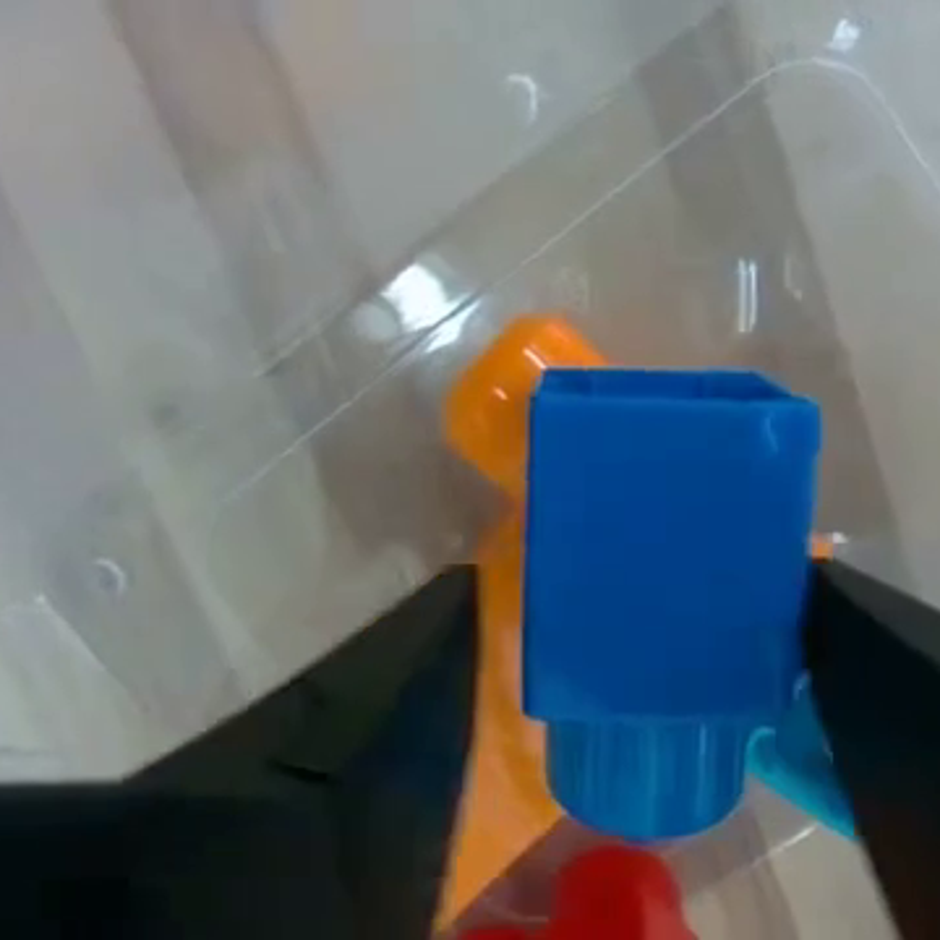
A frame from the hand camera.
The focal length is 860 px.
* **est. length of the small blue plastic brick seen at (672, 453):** 58 mm
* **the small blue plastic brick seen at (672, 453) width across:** 31 mm
